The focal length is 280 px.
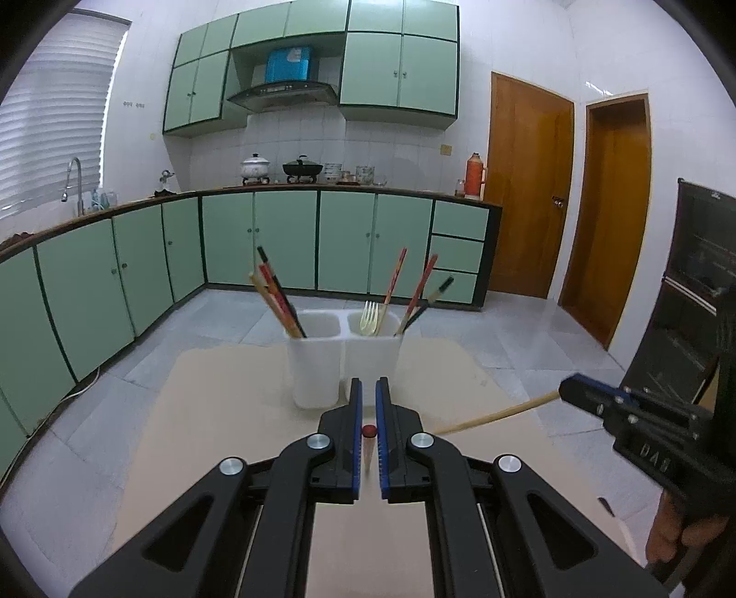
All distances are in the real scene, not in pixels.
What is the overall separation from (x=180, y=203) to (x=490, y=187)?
2.36m

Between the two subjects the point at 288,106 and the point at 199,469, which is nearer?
the point at 199,469

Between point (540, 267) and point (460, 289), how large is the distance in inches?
42.72

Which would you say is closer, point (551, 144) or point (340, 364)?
point (340, 364)

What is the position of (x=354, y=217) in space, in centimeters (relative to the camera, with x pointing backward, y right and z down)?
(-172.2, -8.1, -60.7)

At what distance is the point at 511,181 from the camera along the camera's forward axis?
197.0 centimetres

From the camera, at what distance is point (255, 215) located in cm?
174.7

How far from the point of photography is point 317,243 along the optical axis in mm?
1815

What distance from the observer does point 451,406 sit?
0.40 m

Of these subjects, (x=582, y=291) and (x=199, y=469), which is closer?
(x=199, y=469)

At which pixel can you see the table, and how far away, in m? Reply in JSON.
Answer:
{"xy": [220, 414], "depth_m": 0.342}

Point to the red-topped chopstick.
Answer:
(369,431)

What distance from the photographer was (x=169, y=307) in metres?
1.52

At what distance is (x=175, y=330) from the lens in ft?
4.63

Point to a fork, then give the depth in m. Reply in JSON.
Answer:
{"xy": [368, 318], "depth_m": 0.398}

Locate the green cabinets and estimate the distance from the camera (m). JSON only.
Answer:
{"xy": [284, 239], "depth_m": 1.813}

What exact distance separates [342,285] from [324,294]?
0.492ft

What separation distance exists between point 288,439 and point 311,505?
0.29 metres

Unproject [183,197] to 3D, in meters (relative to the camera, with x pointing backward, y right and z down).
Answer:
(-1.502, -1.255, -0.789)

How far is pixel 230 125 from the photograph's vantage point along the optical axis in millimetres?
1795

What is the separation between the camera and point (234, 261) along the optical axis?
1902mm
